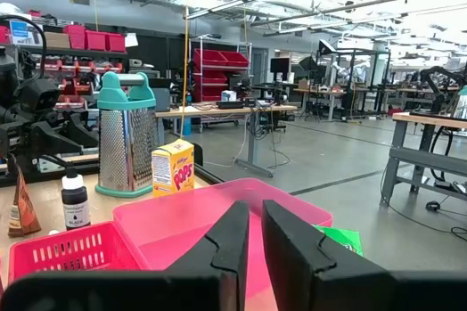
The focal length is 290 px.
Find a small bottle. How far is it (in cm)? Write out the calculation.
Pixel: (74, 192)
Endpoints: (63, 199), (86, 196)
Size in pixels = sqrt((86 - 63)^2 + (199 - 196)^2) = 23 px
Real size: about 3.2 cm
Distance = focal length * real size / size in pixels = 290 * 3.2 / 23 = 40.3 cm
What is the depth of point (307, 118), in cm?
681.2
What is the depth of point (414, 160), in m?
2.39
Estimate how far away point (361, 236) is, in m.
2.12
